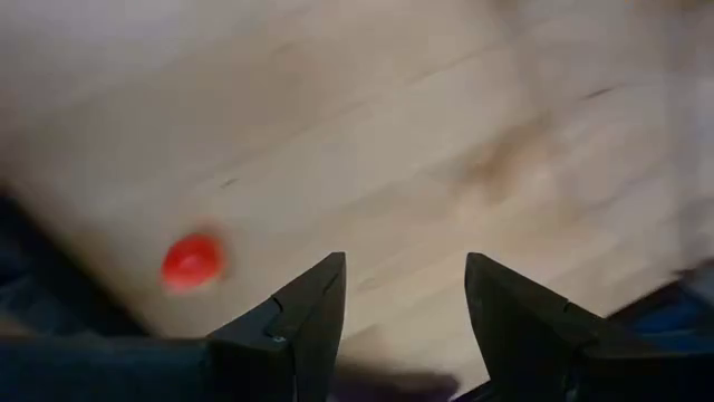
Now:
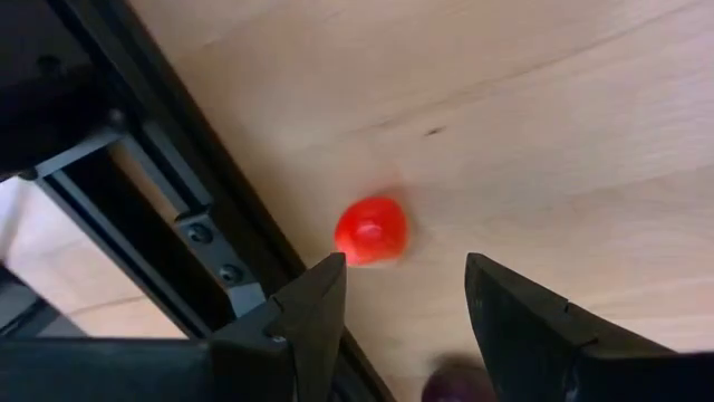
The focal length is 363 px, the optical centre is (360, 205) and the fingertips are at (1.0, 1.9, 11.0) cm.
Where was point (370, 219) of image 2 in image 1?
[192, 252]
